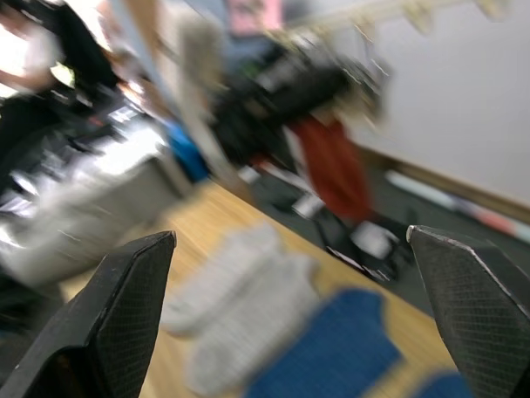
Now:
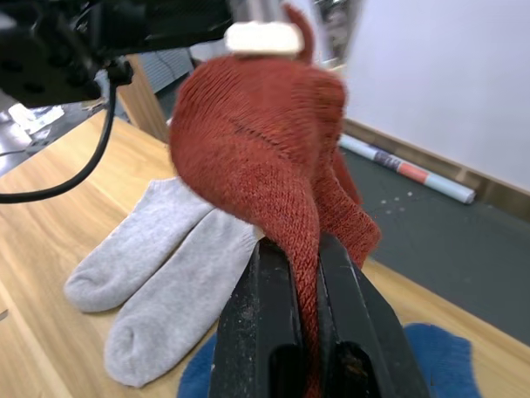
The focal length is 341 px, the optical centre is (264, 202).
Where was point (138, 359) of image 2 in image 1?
[210, 376]
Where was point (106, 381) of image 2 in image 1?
[184, 391]
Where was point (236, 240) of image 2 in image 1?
[293, 283]
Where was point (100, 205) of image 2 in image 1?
[188, 249]
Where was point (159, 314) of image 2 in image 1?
[227, 341]
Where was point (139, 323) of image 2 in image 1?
[213, 346]
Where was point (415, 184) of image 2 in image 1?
[500, 235]
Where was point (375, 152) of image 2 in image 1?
[452, 200]
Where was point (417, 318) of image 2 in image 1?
[449, 362]
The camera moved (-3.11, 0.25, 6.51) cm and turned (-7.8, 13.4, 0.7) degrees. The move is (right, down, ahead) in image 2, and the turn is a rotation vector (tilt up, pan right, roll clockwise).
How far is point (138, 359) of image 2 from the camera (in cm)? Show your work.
Same point in image 1: (210, 376)
Lens distortion: small
Without the rotation = (210, 376) rotated by (7.8, -13.4, -0.7) degrees = (131, 331)
Parallax in y = 331 - 359 = -28 px
Pixels from centre = 331 - 202 = 129 px
Depth = (focal length * move down - pixels from centre * move ahead) / parallax = (341 * 0.25 - 129 * 6.51) / (-28) = (85.25 - 839.79) / (-28) = -754.54 / (-28) = 26.9 cm
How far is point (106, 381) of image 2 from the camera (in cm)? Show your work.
Same point in image 1: (184, 391)
Lens distortion: small
Without the rotation = (184, 391) rotated by (7.8, -13.4, -0.7) degrees = (104, 348)
Parallax in y = 348 - 381 = -33 px
Pixels from centre = 348 - 202 = 146 px
Depth = (focal length * move down - pixels from centre * move ahead) / parallax = (341 * 0.25 - 146 * 6.51) / (-33) = (85.25 - 950.46) / (-33) = -865.21 / (-33) = 26.2 cm
